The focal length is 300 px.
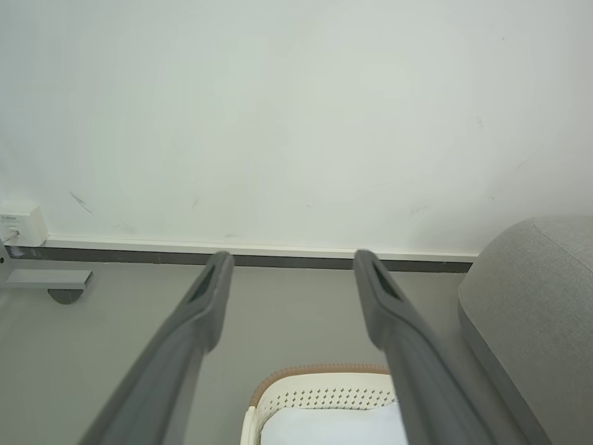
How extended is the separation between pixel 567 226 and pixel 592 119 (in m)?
0.390

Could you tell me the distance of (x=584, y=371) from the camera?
0.401m

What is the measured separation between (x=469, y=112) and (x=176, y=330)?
0.781m

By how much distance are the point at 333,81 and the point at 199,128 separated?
292mm

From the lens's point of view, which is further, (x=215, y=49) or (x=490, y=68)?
(x=490, y=68)

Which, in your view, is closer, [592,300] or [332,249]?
[592,300]

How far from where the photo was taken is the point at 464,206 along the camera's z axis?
0.813 m

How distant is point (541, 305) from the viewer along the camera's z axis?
47.7 centimetres

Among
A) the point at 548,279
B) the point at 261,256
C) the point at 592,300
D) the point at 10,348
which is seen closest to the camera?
the point at 592,300

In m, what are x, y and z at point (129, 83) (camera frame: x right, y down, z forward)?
(-0.324, -0.271, 0.579)

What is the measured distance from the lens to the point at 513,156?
0.745 metres

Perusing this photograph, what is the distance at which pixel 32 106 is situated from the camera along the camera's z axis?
1.890 feet

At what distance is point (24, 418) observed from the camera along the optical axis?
450 mm

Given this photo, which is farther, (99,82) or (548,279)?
(99,82)

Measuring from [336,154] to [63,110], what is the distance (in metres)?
0.578

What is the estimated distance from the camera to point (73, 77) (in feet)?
1.841

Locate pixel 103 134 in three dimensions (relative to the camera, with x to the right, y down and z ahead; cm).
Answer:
(-40.6, -18.6, 62.2)

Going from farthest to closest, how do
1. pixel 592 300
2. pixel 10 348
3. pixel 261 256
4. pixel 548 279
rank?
1. pixel 261 256
2. pixel 10 348
3. pixel 548 279
4. pixel 592 300

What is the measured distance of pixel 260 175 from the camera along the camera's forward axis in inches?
27.88

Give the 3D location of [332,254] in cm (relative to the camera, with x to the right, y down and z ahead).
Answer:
(10.1, 9.1, 84.2)

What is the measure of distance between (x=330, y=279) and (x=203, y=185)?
1.387ft

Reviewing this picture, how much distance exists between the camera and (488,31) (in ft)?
1.963

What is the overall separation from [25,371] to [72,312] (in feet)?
0.475
